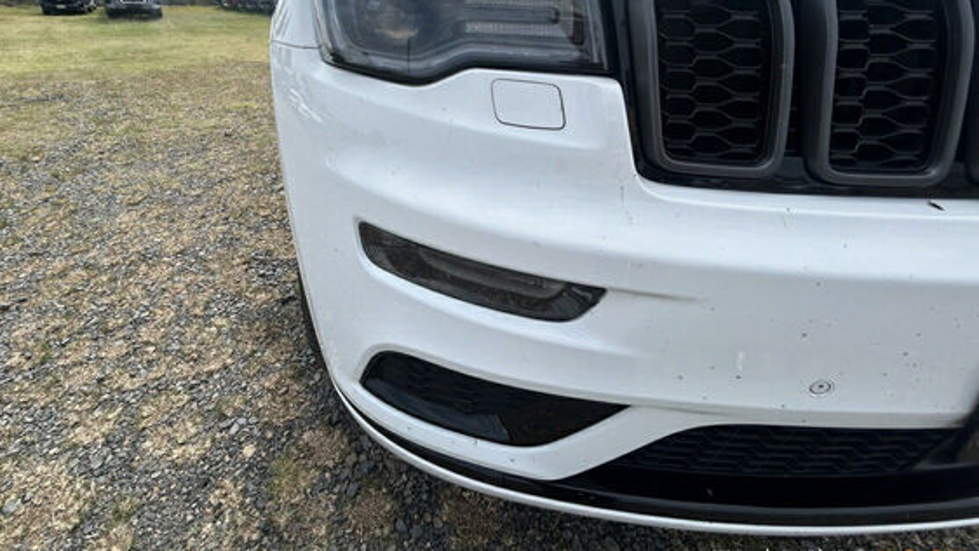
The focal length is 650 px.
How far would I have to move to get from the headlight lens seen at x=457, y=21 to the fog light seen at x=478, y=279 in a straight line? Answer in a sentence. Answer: I'd say 36.6 centimeters.
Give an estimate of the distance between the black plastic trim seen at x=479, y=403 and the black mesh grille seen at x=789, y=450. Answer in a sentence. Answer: They're about 44.0 centimeters apart.
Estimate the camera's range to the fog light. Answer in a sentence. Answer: Its depth is about 89.1 centimeters.
